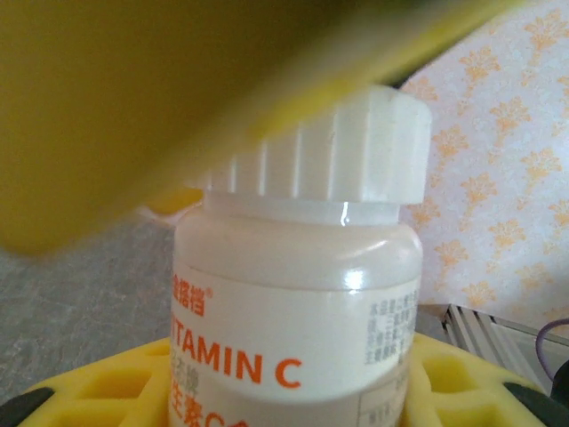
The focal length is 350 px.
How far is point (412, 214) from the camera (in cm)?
62.3
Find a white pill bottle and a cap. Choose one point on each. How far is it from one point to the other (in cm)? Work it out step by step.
White pill bottle: at (295, 289), depth ≈ 4.9 cm
Cap: at (362, 151), depth ≈ 5.0 cm
Difference in the image plane ≈ 2.2 cm
Depth difference = 5.0 - 4.9 = 0.1 cm
Total distance = sqrt(difference in the image plane^2 + depth difference^2) = sqrt(2.2^2 + 0.1^2) = 2.2 cm
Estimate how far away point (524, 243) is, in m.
0.591
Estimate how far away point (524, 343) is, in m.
0.575
